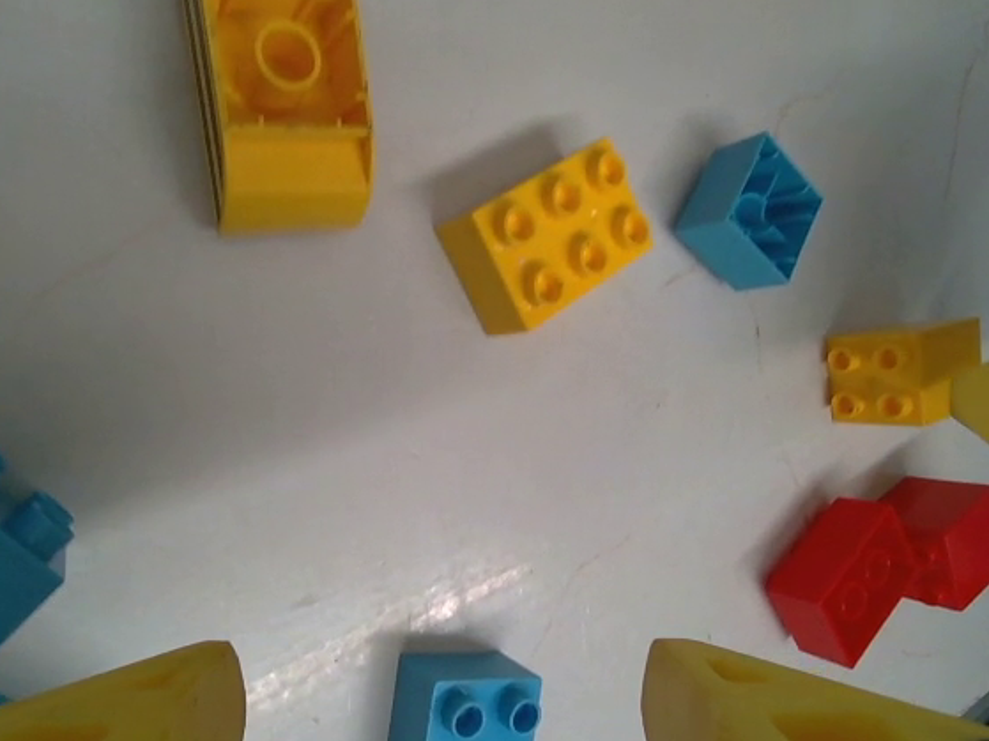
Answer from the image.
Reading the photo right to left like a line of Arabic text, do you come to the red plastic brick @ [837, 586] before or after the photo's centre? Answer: before
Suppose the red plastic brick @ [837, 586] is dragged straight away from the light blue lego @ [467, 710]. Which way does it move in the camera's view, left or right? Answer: right
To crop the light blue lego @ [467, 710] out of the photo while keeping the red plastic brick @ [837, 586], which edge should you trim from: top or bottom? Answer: bottom
